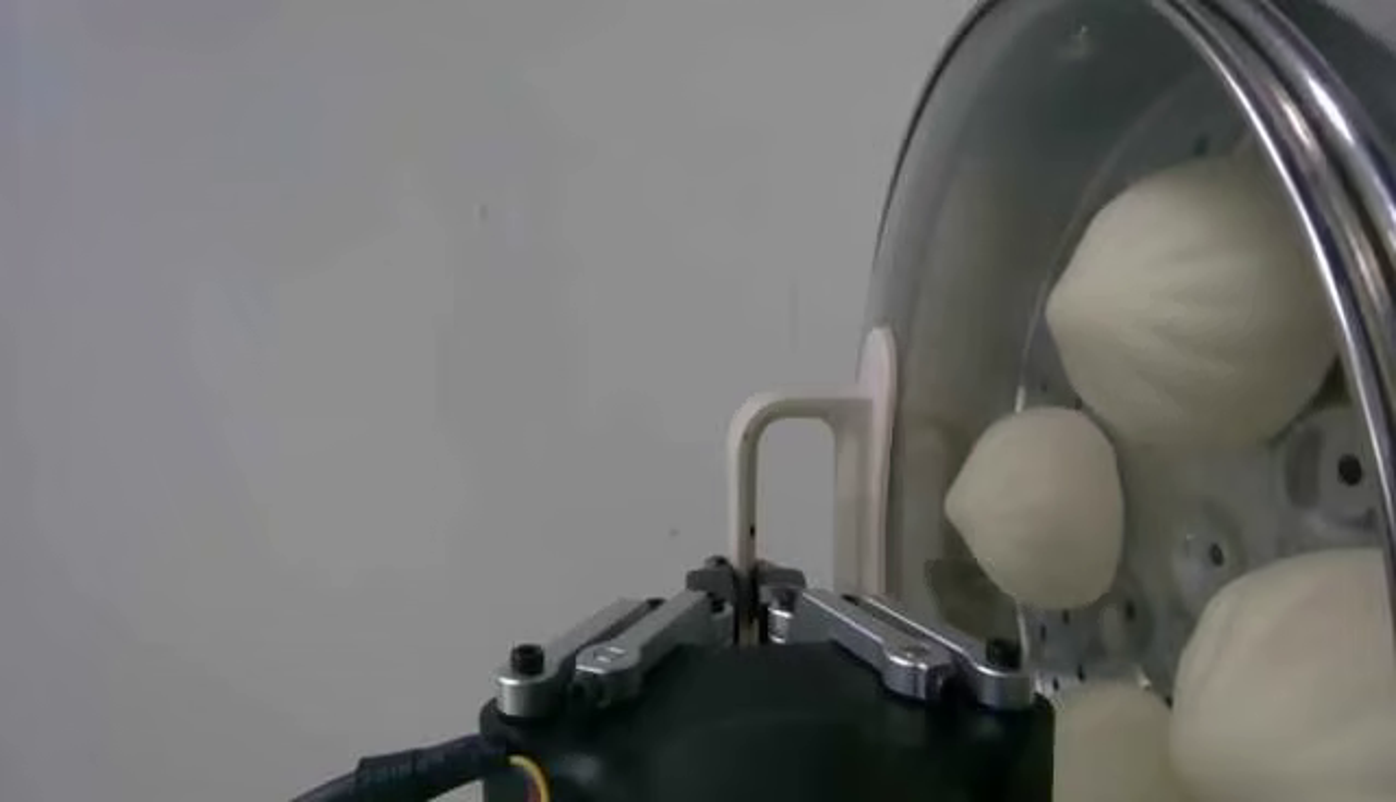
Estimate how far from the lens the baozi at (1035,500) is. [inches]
10.2
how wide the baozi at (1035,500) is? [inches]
2.5
